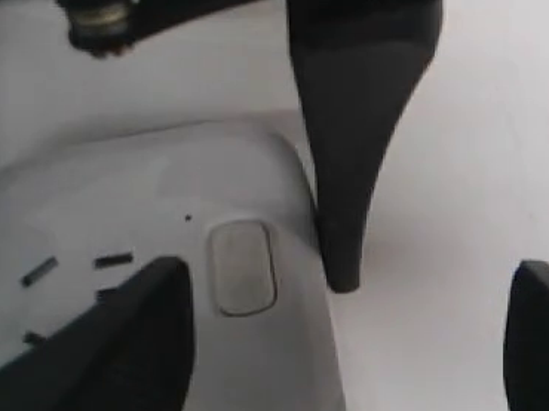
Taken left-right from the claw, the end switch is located 0.8 inches to the left.
